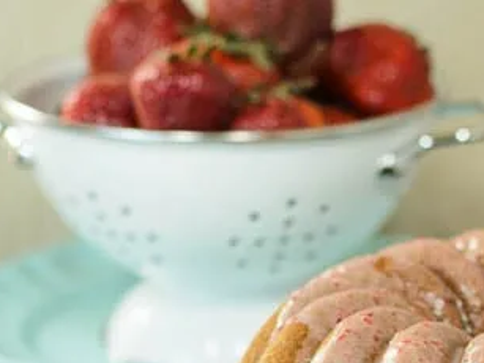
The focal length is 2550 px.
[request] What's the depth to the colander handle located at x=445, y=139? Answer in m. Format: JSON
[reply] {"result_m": 0.930}
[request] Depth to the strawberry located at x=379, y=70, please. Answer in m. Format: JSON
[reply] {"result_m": 0.926}
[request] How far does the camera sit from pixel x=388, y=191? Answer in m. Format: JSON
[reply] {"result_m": 0.937}
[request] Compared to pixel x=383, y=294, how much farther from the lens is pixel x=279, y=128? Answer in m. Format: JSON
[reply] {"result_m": 0.201}
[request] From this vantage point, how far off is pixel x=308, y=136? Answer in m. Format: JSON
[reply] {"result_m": 0.885}
